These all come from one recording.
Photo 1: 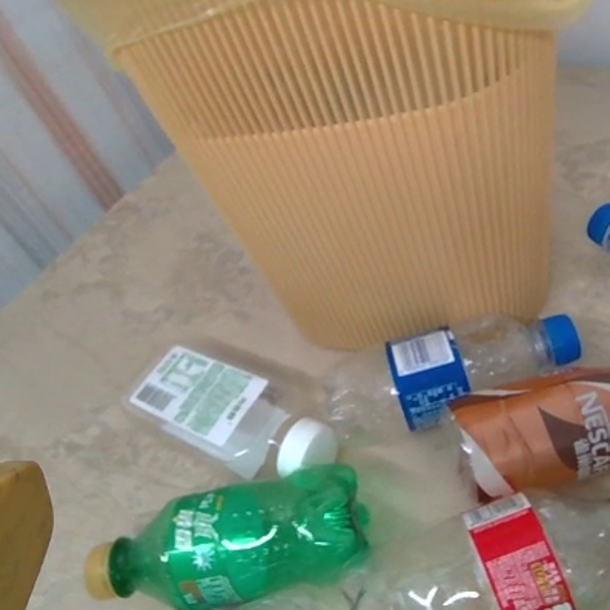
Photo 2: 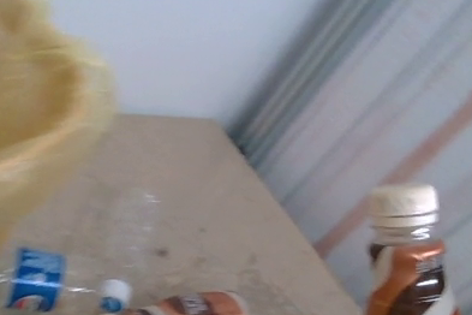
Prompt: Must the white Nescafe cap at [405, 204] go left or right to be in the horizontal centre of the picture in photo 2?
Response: left

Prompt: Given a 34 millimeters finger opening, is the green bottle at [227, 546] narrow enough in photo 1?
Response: no

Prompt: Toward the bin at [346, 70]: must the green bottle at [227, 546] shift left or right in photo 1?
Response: right

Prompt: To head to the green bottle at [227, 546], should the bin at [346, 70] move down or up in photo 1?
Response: down

